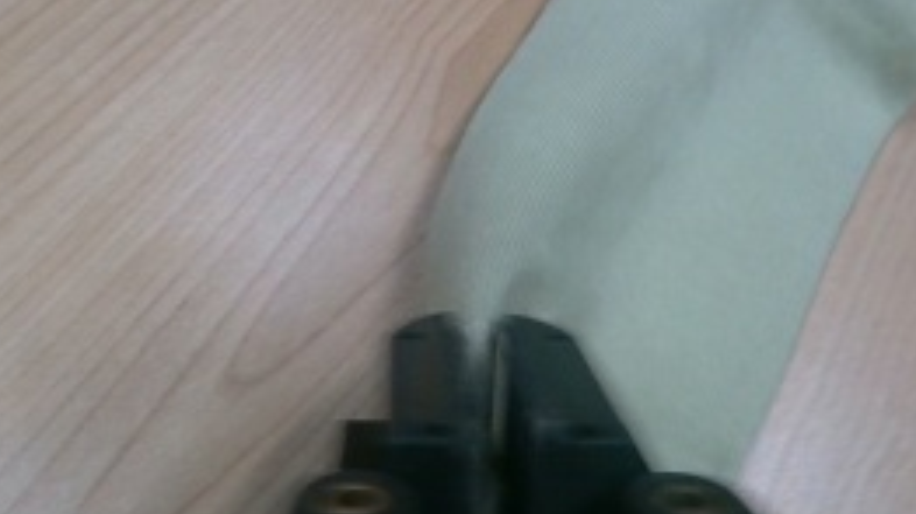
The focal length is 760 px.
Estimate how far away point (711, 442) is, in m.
0.111
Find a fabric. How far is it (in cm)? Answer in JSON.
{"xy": [721, 68], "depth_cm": 14.9}
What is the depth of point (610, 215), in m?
0.127
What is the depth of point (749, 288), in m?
0.131
